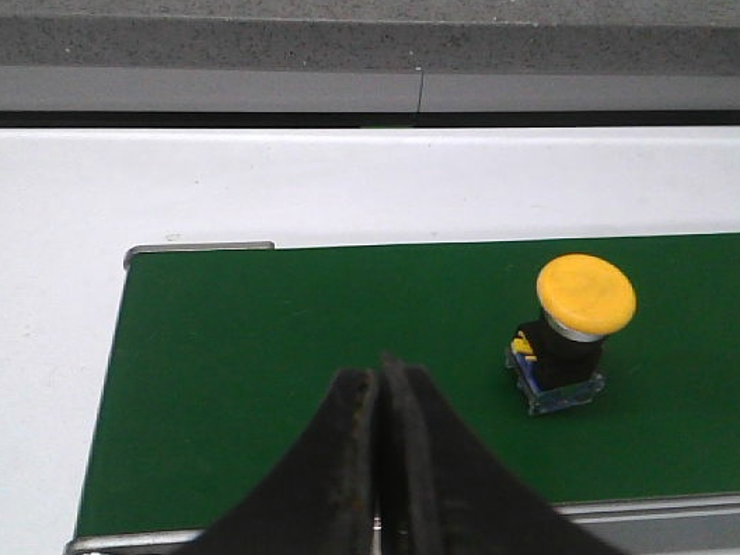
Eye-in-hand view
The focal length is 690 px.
Please tell me the depth of point (296, 367) as seen from the camera.
=> Estimated at 33.2 centimetres.
What's the distance between point (296, 367) and point (77, 118)?
=> The distance is about 32.9 centimetres.
Give the depth of point (171, 208) relative to the camera.
=> 48.6 centimetres from the camera.
What's the depth of point (77, 118) in this frame?
=> Close to 53.8 centimetres.
Given point (344, 157) and point (492, 292), return the one farther from the camera.
=> Point (344, 157) lies farther out.
which one is more distant point (642, 297) or point (122, 203)
=> My answer is point (122, 203).
